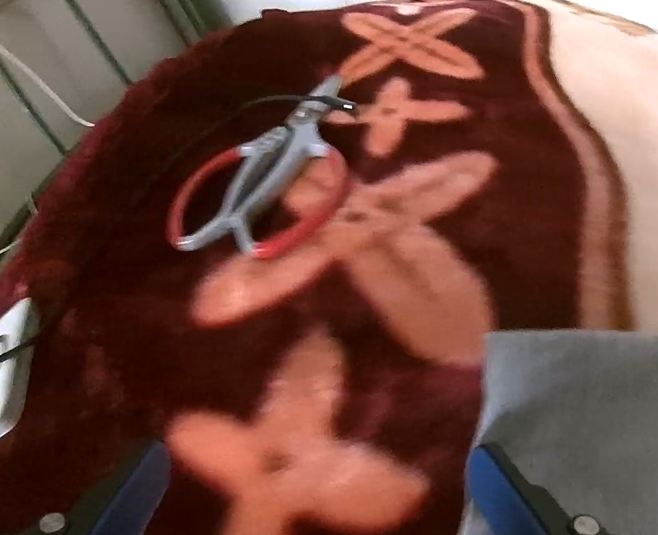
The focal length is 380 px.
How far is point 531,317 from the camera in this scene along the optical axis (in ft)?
0.429

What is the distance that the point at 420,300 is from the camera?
5.88 inches

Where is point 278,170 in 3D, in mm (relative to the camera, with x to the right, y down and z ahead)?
(-30, -60, 225)

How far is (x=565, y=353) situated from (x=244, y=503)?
0.125 meters

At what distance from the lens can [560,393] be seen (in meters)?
0.104

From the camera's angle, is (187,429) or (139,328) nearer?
(187,429)

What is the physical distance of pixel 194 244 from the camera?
0.657 feet

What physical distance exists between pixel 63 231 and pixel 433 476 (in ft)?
0.886

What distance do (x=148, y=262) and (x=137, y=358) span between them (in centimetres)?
6.1

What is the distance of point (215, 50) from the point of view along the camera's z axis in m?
0.357

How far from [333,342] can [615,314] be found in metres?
0.117

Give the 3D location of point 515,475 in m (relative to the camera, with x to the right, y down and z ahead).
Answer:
(0.049, 0.051, 0.078)

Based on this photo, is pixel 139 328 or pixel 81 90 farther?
pixel 81 90

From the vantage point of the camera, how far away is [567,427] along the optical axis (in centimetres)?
9.7

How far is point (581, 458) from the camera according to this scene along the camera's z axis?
3.52 inches

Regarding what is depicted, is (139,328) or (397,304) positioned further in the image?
(139,328)

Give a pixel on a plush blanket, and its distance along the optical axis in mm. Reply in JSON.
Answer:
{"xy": [270, 348], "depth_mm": 152}

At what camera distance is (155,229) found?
0.705ft

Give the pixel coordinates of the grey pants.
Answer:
(641, 440)
